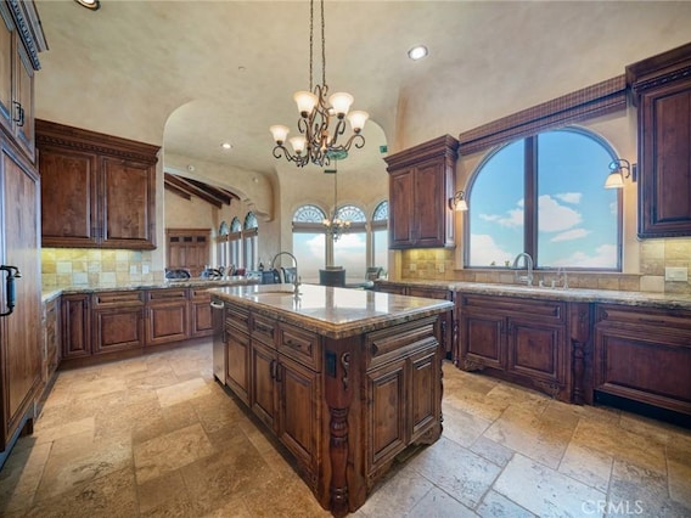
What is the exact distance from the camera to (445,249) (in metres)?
4.01

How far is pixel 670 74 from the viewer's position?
225 cm

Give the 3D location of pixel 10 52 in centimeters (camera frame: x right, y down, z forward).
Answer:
(-196, -120, 165)

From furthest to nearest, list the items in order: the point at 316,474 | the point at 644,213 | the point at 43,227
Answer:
the point at 43,227 → the point at 644,213 → the point at 316,474

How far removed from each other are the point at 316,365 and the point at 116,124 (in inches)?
165

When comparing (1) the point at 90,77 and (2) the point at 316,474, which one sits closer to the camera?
(2) the point at 316,474

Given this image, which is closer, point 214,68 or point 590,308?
point 590,308

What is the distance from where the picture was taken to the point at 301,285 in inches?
115

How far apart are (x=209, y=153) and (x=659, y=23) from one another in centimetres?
699

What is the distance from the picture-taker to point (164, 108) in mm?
4006

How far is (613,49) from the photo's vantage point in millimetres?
2721

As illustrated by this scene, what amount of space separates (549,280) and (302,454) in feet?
9.77

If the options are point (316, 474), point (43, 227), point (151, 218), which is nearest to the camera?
point (316, 474)

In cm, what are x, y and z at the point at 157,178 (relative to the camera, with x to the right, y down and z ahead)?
(-256, -110, 392)

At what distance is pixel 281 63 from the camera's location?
3.52m

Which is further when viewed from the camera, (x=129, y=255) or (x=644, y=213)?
(x=129, y=255)

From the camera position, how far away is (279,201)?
8012 millimetres

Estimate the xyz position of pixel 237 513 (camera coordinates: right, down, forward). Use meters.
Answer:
(-0.51, 1.20, 1.37)

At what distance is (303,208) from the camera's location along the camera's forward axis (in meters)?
8.74

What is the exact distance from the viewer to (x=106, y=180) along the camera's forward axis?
137 inches

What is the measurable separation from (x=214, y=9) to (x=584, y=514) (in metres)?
4.40

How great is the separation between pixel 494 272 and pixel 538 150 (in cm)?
142

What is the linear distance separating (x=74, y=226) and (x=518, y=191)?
5093 mm
